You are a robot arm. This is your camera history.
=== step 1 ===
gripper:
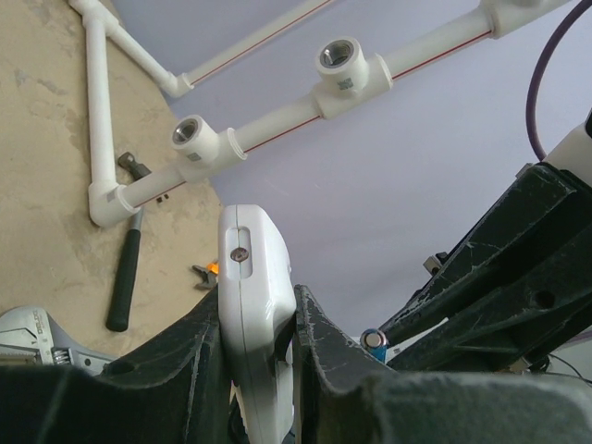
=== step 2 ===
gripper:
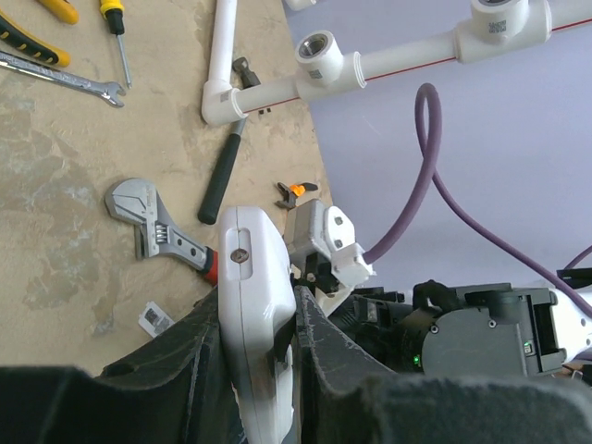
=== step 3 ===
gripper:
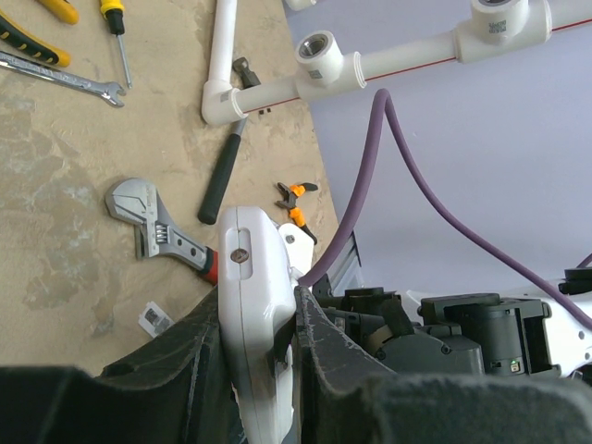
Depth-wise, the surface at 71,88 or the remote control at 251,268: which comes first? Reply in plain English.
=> For the surface at 71,88 versus the remote control at 251,268, closer to the camera is the remote control at 251,268.
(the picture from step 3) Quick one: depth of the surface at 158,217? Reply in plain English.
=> The camera is separated from the surface at 158,217 by 348 millimetres.
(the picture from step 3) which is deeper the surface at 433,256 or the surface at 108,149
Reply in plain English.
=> Of the two, the surface at 433,256 and the surface at 108,149, the farther is the surface at 433,256.
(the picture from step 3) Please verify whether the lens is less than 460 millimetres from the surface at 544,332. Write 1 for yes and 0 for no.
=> 1
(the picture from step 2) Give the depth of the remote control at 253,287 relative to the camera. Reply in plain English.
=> The range from the camera to the remote control at 253,287 is 105 millimetres.
